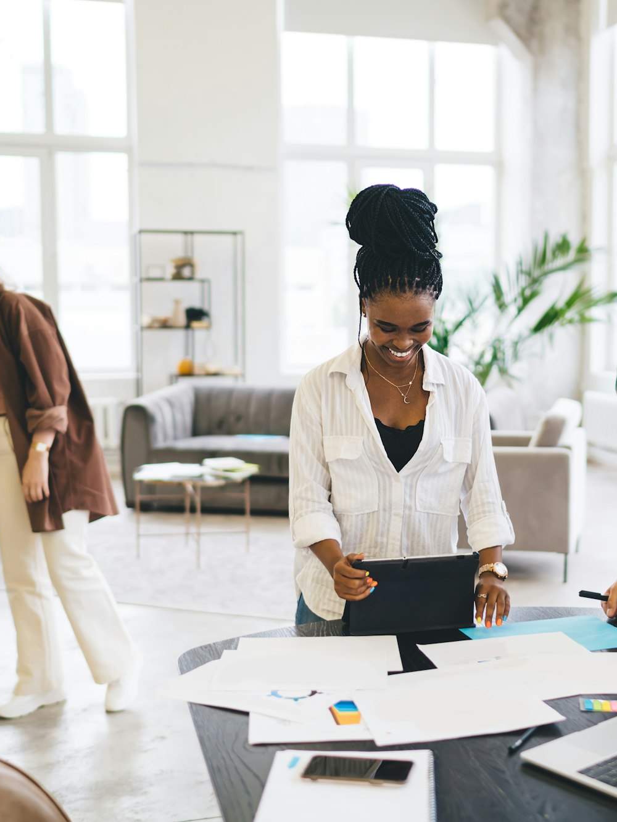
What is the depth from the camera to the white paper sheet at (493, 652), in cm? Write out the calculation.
Edges: (426, 656), (576, 642)
Real size across the view ≈ 25.8 cm
Size in the image = √((576 − 426)² + (656 − 642)²) = 151 px
Focal length ≈ 990 px
Distance = focal length × real size / size in the image = 990 × 25.8 / 151 = 169.2 cm
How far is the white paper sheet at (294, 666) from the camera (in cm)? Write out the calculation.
Edges: (219, 667), (400, 665)
Real size across the view ≈ 29.3 cm
Size in the image = √((400 − 219)² + (667 − 665)²) = 181 px
Distance = focal length × real size / size in the image = 990 × 29.3 / 181 = 160.3 cm
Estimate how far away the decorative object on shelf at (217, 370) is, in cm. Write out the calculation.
Edges: (192, 368), (242, 370)
Real size across the view ≈ 39.5 cm
Size in the image = √((242 − 192)² + (370 − 368)²) = 50 px
Distance = focal length × real size / size in the image = 990 × 39.5 / 50 = 782.1 cm
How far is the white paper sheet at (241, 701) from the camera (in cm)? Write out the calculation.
Edges: (161, 688), (304, 714)
Real size across the view ≈ 21.5 cm
Size in the image = √((304 − 161)² + (714 − 688)²) = 145 px
Distance = focal length × real size / size in the image = 990 × 21.5 / 145 = 146.8 cm
